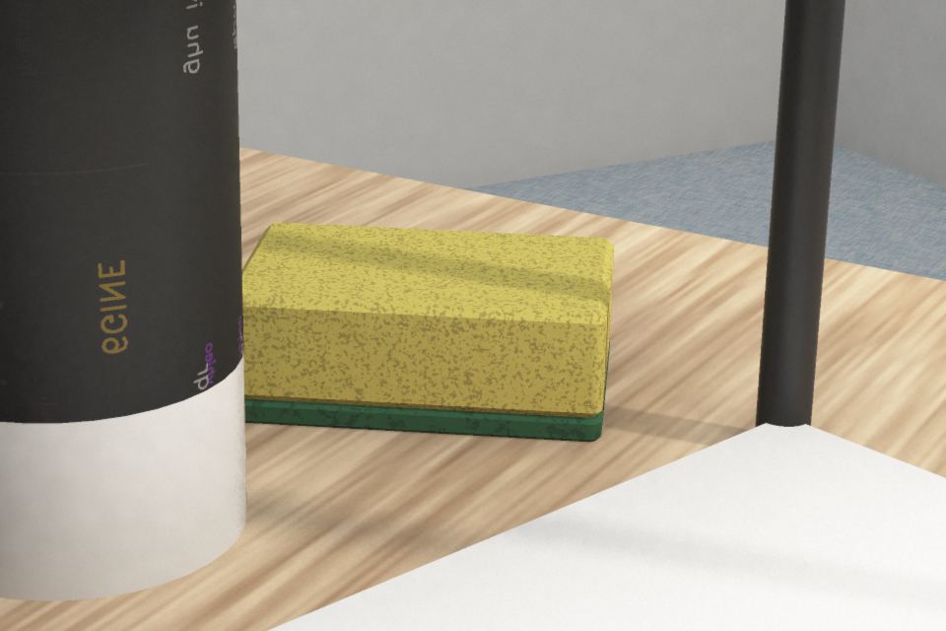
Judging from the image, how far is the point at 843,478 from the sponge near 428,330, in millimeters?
104 mm
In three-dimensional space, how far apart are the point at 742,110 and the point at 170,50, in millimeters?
3574 mm
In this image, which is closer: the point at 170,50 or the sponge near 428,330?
The point at 170,50
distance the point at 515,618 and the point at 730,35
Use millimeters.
3513 mm
